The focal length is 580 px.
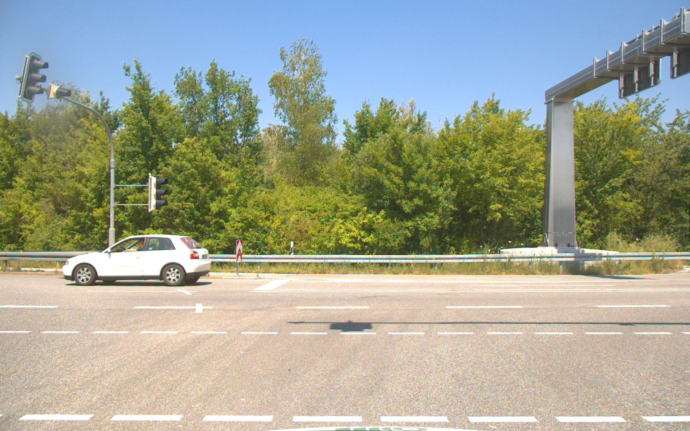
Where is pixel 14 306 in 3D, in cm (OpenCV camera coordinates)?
(-655, 175, 1132)

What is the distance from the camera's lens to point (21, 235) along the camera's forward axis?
3658 centimetres

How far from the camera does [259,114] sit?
1433 inches

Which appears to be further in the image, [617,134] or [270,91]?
[270,91]

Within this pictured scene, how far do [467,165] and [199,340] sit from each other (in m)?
20.6

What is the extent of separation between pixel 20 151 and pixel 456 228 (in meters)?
31.0

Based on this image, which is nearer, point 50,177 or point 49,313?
point 49,313

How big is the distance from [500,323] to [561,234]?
1930 cm

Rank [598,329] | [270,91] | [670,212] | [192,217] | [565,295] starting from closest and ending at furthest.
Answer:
[598,329]
[565,295]
[192,217]
[670,212]
[270,91]

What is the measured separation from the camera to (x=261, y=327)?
863cm

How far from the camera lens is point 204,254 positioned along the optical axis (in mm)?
16346

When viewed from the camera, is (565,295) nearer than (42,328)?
No

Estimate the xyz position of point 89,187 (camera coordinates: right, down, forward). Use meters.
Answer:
(-14.19, -1.29, 31.53)

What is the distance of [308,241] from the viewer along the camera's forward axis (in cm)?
2774

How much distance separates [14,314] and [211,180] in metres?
22.2

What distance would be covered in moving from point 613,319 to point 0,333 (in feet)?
30.4

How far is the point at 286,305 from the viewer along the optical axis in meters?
11.4

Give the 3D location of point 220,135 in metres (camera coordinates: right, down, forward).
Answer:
(-7.35, -4.09, 32.80)

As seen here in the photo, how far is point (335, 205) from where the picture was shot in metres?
29.3

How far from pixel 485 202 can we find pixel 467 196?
1.02 metres

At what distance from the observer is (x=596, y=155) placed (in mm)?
30636

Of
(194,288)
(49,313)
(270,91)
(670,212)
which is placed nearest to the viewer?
(49,313)

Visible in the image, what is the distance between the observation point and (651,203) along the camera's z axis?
108 ft
